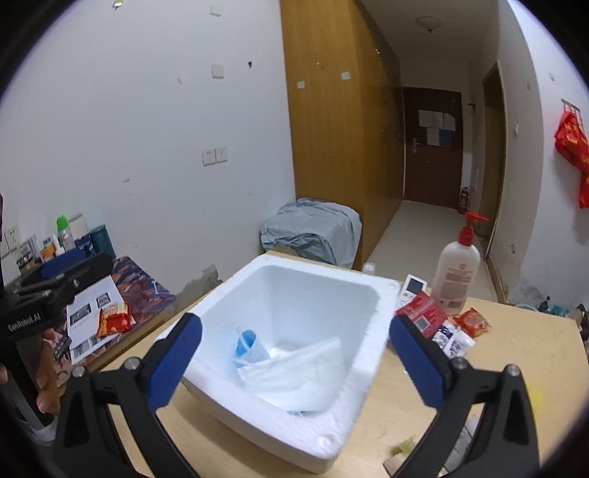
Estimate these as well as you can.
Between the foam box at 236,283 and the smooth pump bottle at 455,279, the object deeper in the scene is the smooth pump bottle.
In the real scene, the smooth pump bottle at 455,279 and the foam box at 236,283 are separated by 35 cm, point to point.
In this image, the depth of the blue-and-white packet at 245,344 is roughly 23 cm.
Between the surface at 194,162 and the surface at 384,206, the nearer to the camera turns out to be the surface at 194,162.
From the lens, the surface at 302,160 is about 168 cm away.
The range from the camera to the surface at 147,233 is 89 cm.
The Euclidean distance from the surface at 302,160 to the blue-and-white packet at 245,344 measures 167 cm.
